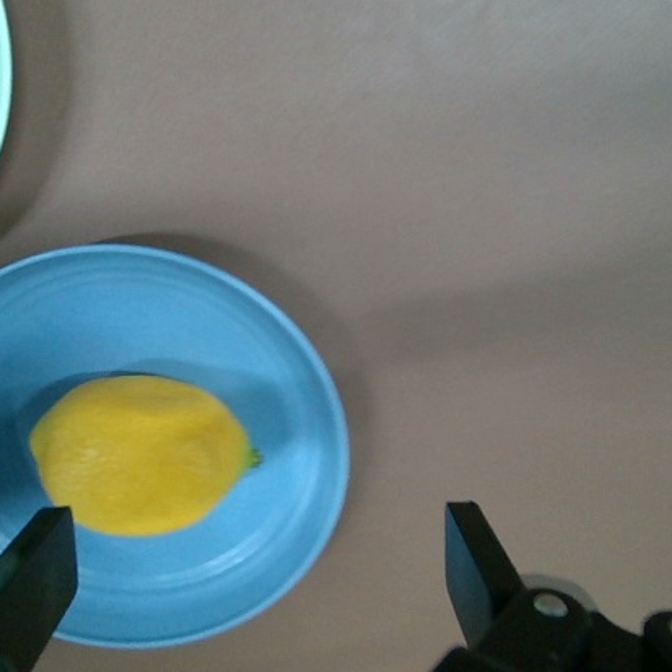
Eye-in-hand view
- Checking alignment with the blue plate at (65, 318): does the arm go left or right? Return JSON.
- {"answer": "left"}
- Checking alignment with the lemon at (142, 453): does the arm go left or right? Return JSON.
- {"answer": "left"}
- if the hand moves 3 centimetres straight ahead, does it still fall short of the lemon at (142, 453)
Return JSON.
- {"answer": true}
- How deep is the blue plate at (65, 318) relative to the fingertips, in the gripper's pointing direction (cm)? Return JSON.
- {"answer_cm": 12}
